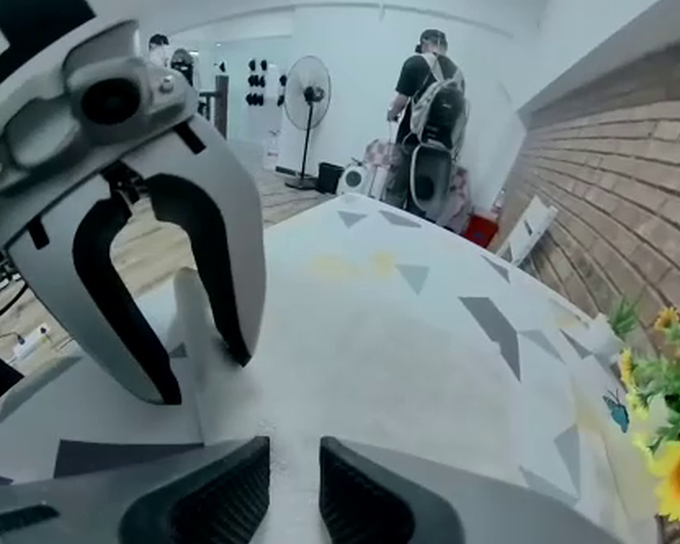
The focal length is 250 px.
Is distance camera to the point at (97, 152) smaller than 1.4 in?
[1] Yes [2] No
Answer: [2] No
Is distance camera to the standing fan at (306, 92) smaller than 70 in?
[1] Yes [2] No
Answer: [2] No
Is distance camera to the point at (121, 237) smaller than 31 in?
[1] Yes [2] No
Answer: [2] No
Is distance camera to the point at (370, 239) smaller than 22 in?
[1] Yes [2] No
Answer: [1] Yes
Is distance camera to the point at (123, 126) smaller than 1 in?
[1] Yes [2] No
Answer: [2] No
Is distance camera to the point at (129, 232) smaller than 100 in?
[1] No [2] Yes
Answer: [2] Yes
